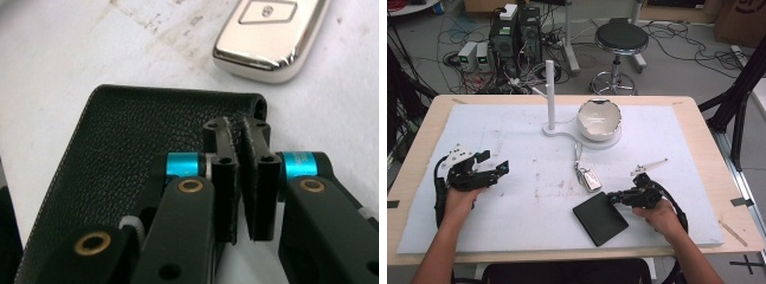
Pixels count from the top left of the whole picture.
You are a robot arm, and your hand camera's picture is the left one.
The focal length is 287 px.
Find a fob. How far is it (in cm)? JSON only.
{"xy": [272, 35], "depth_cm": 11.9}
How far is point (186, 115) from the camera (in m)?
0.123
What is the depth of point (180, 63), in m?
0.164
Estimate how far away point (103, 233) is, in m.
0.061
